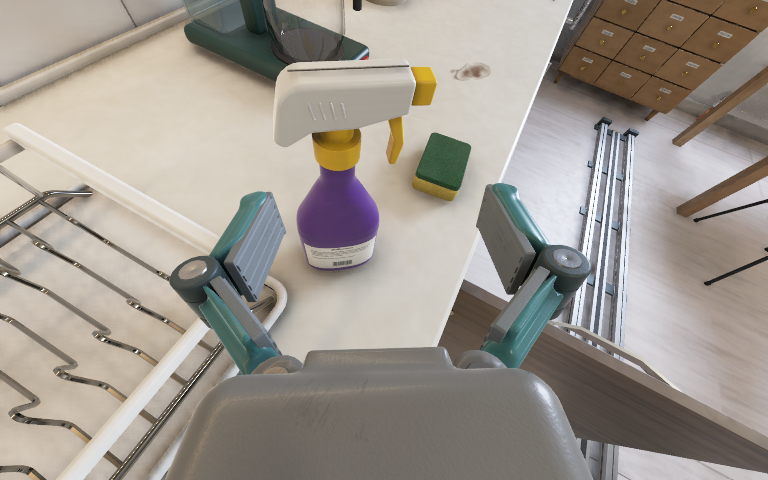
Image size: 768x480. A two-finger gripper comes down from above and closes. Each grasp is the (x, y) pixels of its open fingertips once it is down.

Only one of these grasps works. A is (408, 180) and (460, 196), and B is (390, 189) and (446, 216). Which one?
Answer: A

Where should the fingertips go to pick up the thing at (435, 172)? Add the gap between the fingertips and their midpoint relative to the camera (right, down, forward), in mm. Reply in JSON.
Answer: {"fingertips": [[413, 161], [467, 179]], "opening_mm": 86, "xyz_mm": [84, -104, 422]}

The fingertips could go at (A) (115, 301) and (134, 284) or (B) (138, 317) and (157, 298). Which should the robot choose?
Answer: A

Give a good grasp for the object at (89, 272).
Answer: [[96, 293], [120, 272]]

